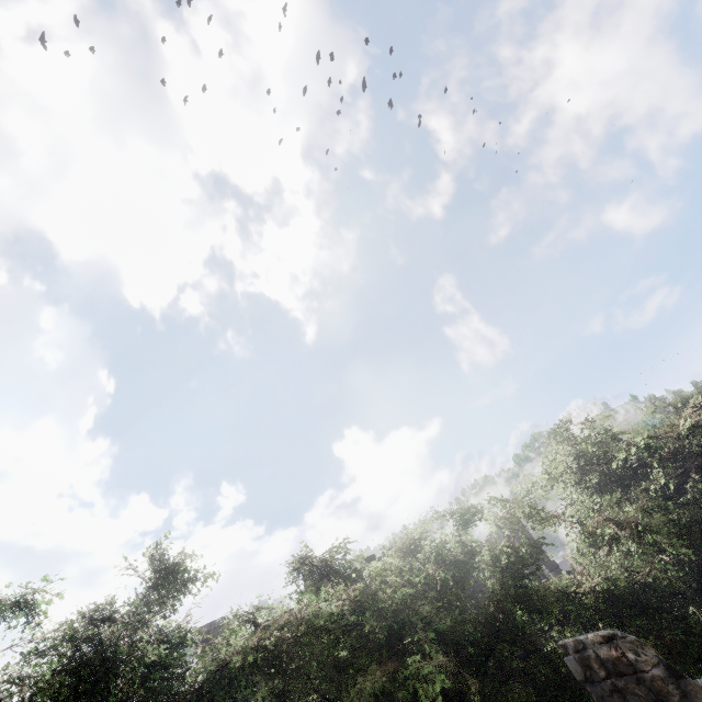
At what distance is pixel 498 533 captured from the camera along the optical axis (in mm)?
26125

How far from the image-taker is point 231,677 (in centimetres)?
711

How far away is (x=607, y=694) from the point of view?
516 centimetres

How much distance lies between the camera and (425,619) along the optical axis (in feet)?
24.6

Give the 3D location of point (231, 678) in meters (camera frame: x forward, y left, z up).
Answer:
(6.98, 2.37, -6.51)

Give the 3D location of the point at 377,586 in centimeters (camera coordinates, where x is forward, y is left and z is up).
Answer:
(754, -58, -505)

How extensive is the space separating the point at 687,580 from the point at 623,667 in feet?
31.3

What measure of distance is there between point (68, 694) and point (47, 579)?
1759mm

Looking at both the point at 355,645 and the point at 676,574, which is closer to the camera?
the point at 355,645

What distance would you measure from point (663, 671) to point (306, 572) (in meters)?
8.92

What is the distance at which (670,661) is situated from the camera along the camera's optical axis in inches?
383

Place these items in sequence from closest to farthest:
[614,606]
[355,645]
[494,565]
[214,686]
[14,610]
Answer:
[14,610]
[214,686]
[355,645]
[494,565]
[614,606]

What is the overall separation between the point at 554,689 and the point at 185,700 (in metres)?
10.3

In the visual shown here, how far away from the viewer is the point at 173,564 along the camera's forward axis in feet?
25.2

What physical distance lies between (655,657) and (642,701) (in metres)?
0.59

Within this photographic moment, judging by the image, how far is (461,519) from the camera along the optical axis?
1186 centimetres

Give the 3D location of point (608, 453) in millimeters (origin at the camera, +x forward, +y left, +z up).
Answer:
(13305, -9750, -3887)

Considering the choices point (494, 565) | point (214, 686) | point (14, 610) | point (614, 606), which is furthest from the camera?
point (614, 606)

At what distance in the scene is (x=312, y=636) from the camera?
695 cm

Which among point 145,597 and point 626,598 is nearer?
point 145,597

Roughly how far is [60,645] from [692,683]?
9.54 m

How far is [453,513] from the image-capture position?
11.9m

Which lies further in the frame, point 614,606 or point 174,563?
point 614,606
